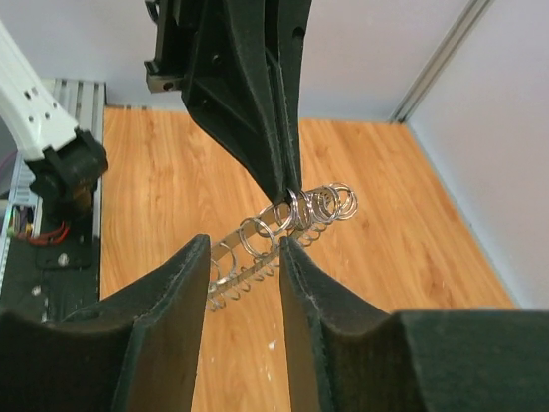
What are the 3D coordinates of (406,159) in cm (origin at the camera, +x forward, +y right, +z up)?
(90.1, 30.4, 10.7)

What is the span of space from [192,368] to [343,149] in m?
0.78

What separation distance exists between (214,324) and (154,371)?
0.49 m

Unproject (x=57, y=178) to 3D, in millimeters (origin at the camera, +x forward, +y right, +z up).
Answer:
(458, -264, 33)

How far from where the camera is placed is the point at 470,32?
32.49 inches

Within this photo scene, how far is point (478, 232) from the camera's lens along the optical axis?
2.686 feet

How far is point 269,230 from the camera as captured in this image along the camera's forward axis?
20.8 cm

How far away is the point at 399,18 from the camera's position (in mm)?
791

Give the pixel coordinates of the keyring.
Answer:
[330, 204]

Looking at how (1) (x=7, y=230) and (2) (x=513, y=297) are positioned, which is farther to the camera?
(2) (x=513, y=297)

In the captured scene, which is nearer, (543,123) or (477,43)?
(543,123)

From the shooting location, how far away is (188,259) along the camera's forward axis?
116mm

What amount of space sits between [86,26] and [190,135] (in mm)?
261

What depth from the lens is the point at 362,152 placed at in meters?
0.87

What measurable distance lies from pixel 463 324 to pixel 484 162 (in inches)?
34.74

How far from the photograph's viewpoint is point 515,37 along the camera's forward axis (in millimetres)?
736

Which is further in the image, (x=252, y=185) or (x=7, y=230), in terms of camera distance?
(x=252, y=185)

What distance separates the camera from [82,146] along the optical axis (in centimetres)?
47.5
